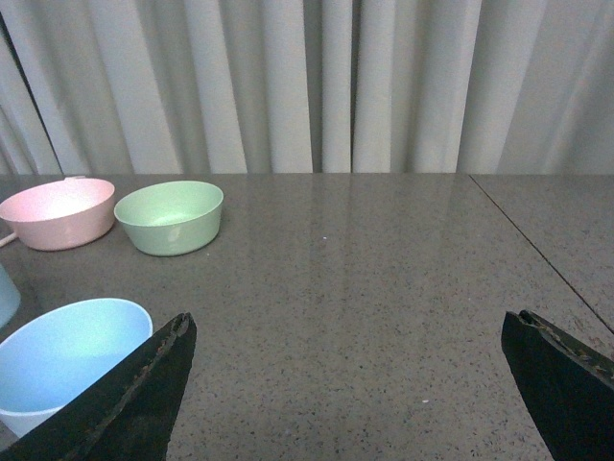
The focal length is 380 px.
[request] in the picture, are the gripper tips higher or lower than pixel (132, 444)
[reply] higher
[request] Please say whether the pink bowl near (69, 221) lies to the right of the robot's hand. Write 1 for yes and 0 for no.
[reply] 0
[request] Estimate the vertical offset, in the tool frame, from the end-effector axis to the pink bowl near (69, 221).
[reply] down by 12.3 cm
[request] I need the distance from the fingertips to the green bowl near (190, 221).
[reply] 32.2 cm
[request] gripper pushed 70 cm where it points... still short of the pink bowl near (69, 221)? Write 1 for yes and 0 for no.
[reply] 0
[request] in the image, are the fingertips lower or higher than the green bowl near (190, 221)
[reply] lower
